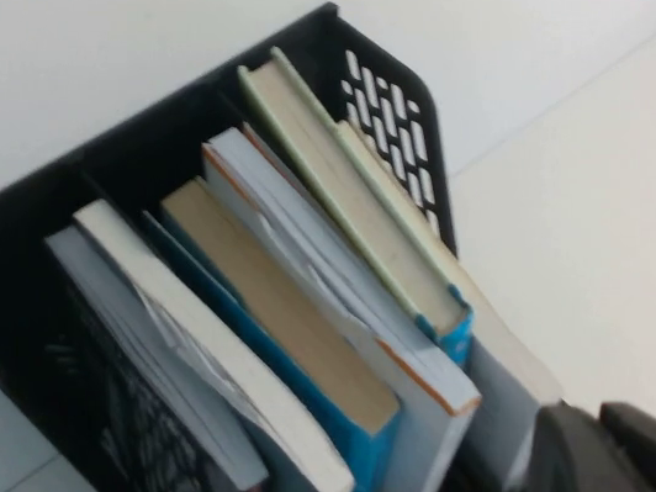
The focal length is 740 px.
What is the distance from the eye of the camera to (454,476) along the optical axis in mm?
488

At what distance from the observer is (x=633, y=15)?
74.7cm

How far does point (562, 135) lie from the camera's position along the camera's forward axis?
738mm

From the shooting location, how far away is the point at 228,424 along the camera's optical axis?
1.159 ft

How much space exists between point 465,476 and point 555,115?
40.7 centimetres

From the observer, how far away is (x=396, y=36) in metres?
0.54

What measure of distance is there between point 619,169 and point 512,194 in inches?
4.06

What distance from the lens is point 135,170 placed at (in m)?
0.46

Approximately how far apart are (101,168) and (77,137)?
22 mm

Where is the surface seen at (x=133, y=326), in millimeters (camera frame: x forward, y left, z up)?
(371, 98, -40)

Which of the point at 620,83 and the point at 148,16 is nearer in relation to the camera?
the point at 148,16

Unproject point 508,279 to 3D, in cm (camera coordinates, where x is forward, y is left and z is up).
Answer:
(64.9, -15.5, -2.9)

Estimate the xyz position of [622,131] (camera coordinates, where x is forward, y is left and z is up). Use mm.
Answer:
(736, -282, 110)

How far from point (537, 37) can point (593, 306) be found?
0.23 meters

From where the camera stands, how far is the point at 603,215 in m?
0.68

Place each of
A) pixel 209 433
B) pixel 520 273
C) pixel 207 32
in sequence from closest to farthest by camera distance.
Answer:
pixel 209 433 < pixel 207 32 < pixel 520 273

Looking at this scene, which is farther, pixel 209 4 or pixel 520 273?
pixel 520 273

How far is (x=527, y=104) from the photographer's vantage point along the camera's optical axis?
72.8 centimetres

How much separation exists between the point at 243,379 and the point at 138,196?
0.593 ft

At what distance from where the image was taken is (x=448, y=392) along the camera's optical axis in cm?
36.0

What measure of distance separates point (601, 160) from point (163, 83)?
44.7 cm

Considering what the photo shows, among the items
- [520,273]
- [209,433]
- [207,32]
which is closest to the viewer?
[209,433]

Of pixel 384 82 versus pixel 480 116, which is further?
pixel 480 116
